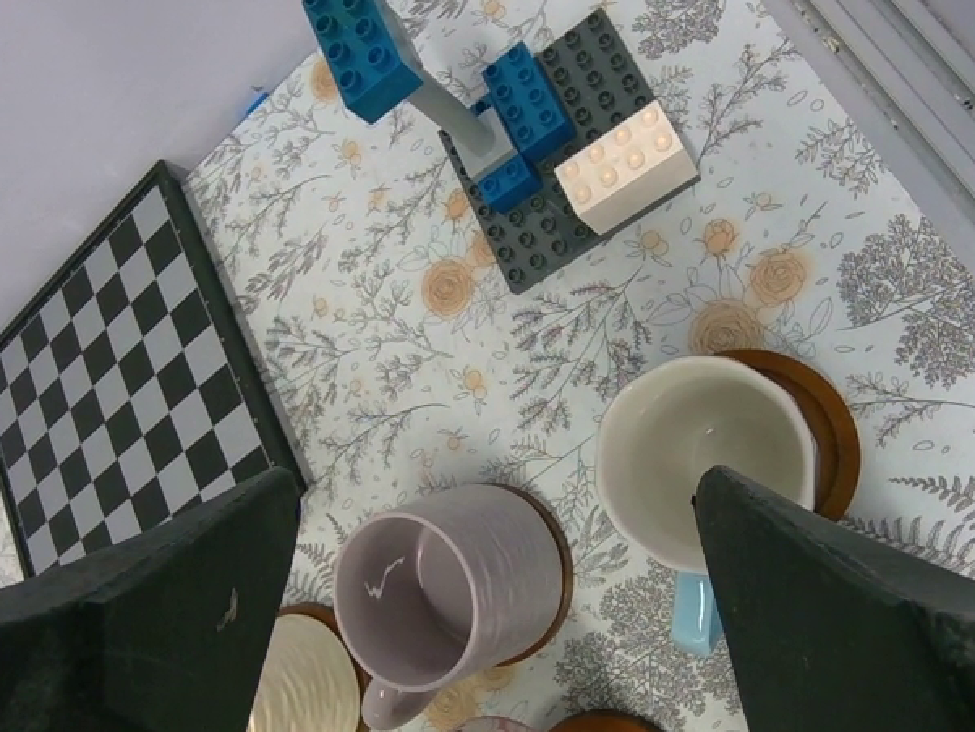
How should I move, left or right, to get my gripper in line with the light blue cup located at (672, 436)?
Going by the photo, right.

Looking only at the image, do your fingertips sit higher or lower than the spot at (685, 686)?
The fingertips are higher in the image.

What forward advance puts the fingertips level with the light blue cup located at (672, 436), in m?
0.108 m.

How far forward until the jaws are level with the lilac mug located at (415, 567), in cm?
About 11.7 cm, forward only.

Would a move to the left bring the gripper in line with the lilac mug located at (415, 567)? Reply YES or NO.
YES

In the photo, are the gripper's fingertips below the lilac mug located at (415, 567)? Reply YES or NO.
NO.

